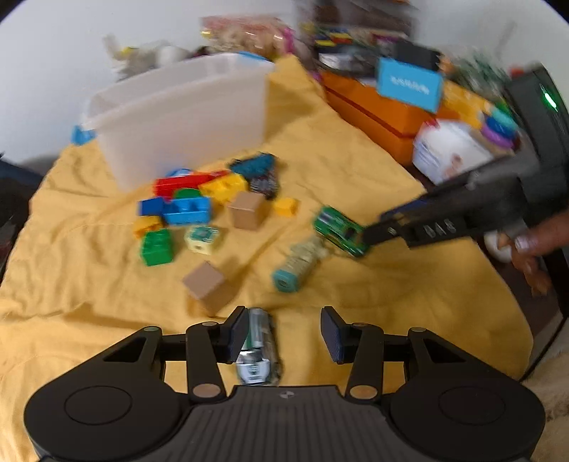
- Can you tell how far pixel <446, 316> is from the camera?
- about 186 mm
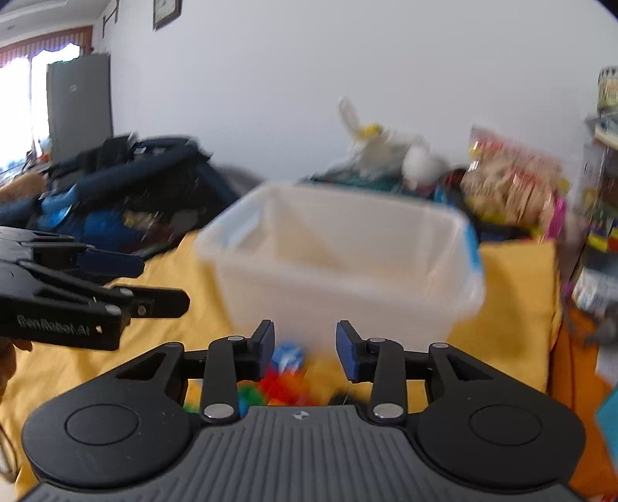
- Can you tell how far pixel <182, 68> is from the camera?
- about 1012 mm
